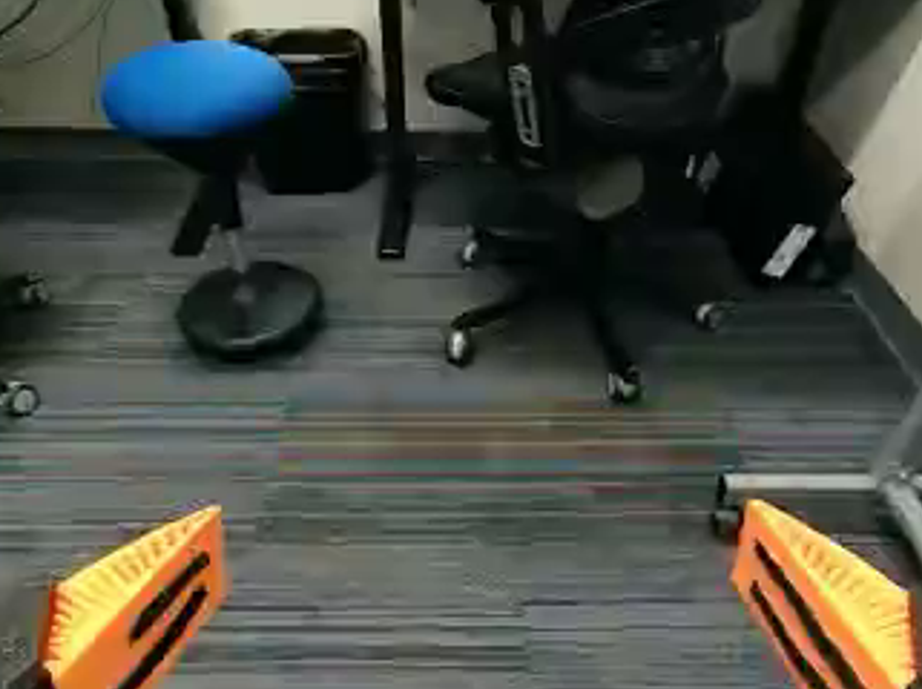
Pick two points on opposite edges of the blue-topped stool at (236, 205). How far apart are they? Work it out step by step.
True size ≈ 59.1 cm
Endpoints: (179, 44), (286, 347)
Size in the image = √((286 - 179)² + (347 - 44)²) = 321 px
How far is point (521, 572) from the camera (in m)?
1.097
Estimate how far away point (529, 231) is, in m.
1.809
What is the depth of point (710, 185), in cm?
200.2
